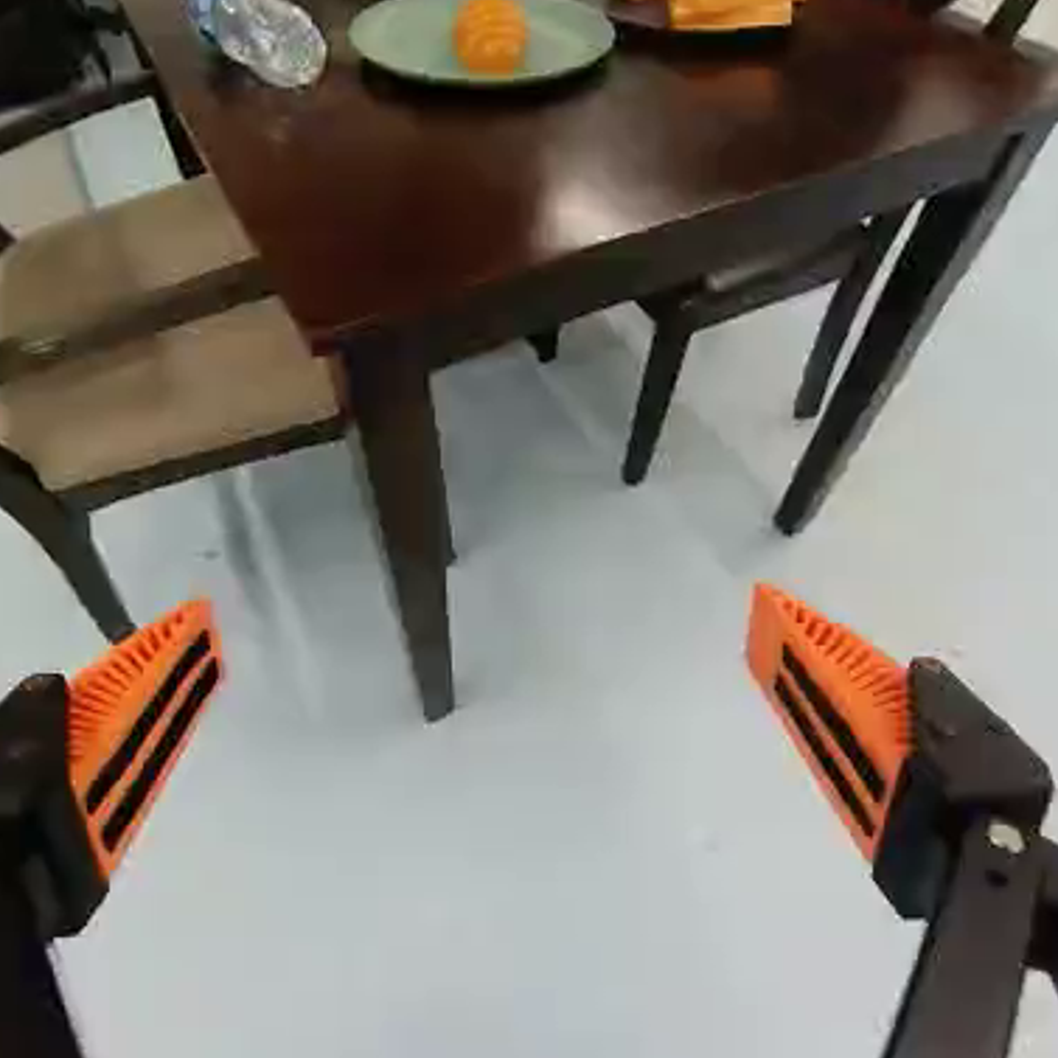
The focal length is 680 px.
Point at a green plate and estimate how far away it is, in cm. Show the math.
Location: (397, 35)
Opposite edges: (349, 36), (613, 36)
Size in pixels = 613 - 349 = 264 px
Physical size ~ 25.0 cm
Depth = focal length * physical size / size in pixels = 680 * 25.0 / 264 = 64.4 cm
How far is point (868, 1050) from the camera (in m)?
0.71
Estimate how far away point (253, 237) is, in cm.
44.4
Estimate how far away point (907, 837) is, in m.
0.12
